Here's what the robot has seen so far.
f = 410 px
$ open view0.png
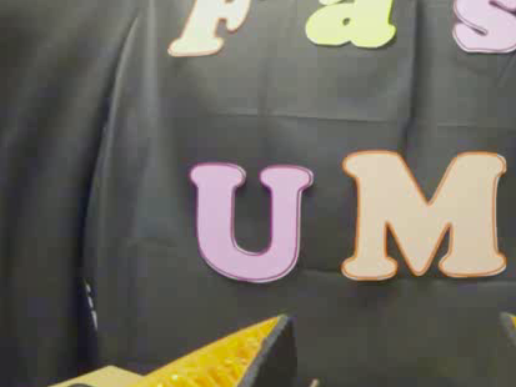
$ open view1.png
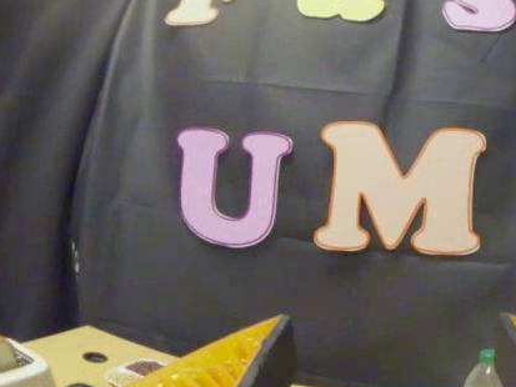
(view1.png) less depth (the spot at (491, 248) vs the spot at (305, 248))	the spot at (491, 248)
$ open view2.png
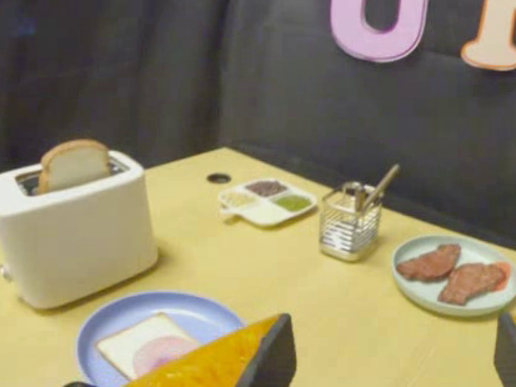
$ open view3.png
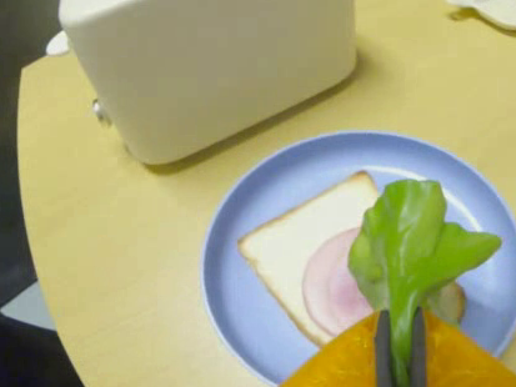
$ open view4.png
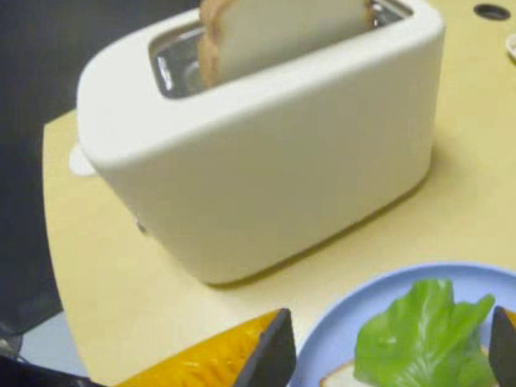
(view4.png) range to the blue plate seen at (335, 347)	24.2 cm
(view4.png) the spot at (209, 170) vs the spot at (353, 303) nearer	the spot at (209, 170)
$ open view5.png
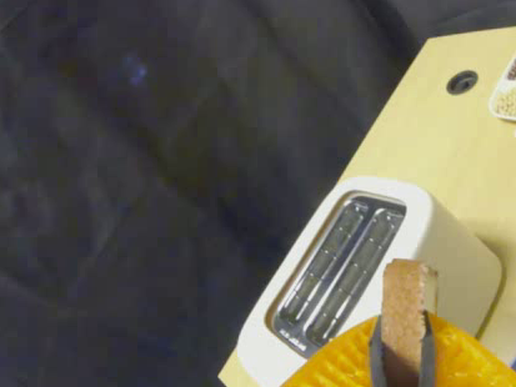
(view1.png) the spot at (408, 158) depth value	81.7 cm
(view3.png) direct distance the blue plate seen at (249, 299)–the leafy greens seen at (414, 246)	14.3 cm
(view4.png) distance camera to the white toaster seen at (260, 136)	19.2 cm
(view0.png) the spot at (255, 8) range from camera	104.0 cm
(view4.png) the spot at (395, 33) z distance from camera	18.9 cm
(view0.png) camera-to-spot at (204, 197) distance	99.3 cm
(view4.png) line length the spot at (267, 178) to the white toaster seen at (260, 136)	3.5 cm
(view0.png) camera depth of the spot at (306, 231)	89.3 cm
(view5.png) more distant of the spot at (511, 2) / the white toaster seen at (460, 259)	the spot at (511, 2)
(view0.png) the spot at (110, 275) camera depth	103.5 cm
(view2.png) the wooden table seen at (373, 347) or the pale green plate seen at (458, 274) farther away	the pale green plate
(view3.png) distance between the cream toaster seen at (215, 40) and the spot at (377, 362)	23.7 cm
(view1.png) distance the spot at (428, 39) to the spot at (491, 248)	56.7 cm
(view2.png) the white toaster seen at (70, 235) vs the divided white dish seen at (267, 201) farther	the divided white dish
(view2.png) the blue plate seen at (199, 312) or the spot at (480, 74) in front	the blue plate seen at (199, 312)
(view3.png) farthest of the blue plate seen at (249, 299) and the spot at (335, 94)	the spot at (335, 94)
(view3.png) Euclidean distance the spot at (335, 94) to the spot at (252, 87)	9.3 cm
